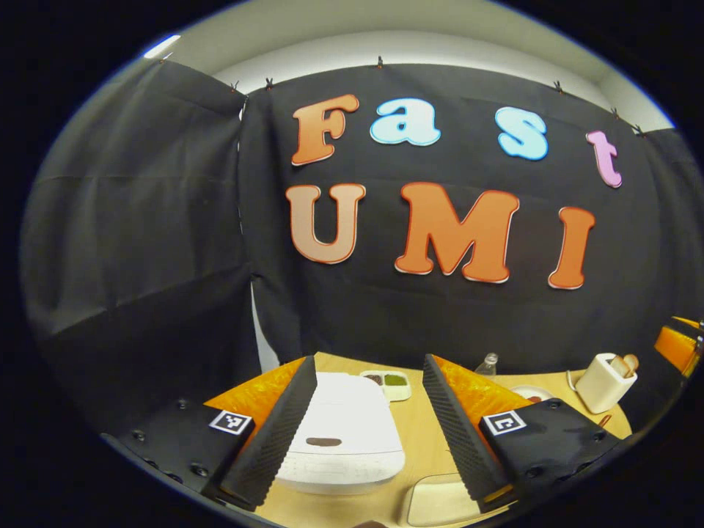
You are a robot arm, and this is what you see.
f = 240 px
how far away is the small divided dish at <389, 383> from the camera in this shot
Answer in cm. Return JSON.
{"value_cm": 64.1}
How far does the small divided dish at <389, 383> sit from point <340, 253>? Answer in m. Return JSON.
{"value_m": 0.520}
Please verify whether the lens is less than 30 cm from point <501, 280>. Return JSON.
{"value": false}
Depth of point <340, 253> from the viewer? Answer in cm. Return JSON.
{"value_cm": 81.6}
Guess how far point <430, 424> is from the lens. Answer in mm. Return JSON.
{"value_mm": 441}
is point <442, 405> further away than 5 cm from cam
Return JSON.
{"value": true}
